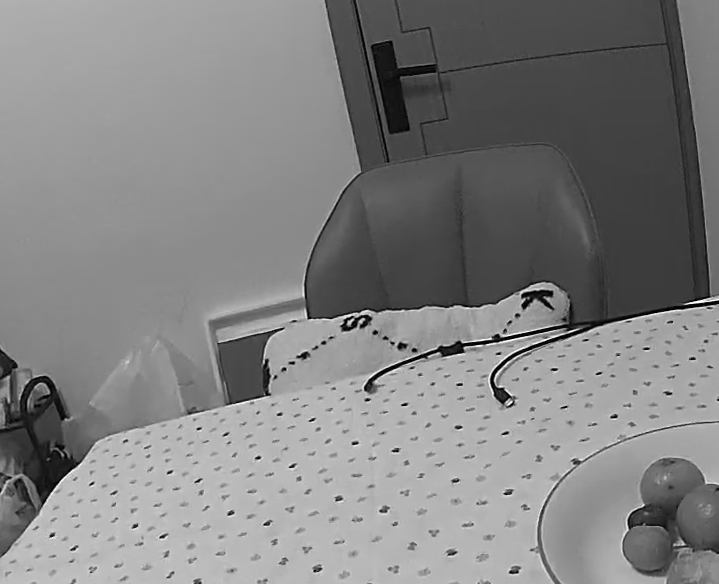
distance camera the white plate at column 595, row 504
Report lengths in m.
0.42 m
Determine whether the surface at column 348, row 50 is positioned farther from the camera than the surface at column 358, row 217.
Yes
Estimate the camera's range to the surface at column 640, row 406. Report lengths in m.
0.57 m
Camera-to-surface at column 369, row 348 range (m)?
1.10 m
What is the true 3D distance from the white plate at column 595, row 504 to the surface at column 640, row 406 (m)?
0.17 m
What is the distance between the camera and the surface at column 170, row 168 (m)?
1.96 m
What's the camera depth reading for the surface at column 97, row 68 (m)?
1.88 m
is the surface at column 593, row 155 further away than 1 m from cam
Yes
